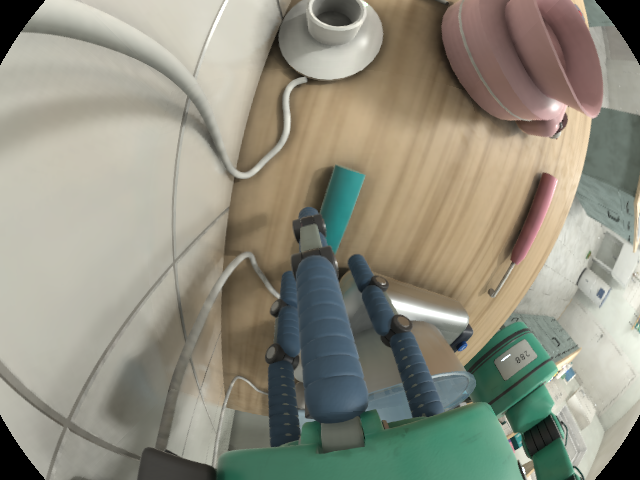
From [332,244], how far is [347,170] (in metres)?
0.069

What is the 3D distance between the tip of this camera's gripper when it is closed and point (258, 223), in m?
0.087

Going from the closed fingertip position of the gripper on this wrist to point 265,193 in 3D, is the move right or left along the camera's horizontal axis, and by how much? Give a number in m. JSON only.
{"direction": "left", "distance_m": 0.054}

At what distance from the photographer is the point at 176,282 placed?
12.3cm

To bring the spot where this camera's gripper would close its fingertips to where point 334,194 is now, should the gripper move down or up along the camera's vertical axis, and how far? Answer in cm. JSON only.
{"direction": "up", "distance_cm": 5.6}

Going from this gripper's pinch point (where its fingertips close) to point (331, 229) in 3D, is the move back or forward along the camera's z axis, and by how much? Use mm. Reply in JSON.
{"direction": "forward", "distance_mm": 21}

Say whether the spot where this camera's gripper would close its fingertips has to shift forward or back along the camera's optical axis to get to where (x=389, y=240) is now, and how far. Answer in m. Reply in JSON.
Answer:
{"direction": "forward", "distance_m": 0.062}

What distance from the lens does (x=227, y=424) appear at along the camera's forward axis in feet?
1.841

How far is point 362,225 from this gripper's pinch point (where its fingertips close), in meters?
0.076

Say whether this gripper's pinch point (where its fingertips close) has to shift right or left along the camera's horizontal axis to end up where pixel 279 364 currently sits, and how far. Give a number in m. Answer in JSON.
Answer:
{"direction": "left", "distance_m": 0.024}

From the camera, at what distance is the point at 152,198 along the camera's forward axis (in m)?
0.077

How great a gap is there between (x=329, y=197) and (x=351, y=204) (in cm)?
2.0

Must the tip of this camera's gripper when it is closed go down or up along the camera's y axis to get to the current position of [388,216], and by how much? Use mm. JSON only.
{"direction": "up", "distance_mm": 42}

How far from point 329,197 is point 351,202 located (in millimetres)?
20

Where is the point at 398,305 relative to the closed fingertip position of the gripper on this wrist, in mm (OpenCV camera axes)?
(80, 50, 33)

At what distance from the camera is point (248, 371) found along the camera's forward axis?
353mm

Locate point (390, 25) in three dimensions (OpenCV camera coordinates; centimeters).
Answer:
(6.9, -21.0, 13.3)

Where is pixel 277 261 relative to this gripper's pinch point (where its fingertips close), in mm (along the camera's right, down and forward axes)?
(-48, 7, 69)

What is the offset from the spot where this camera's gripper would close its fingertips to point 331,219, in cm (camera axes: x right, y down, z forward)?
(1.0, -3.5, 1.8)

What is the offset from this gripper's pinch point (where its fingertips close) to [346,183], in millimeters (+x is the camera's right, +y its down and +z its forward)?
(22, -64, 4)
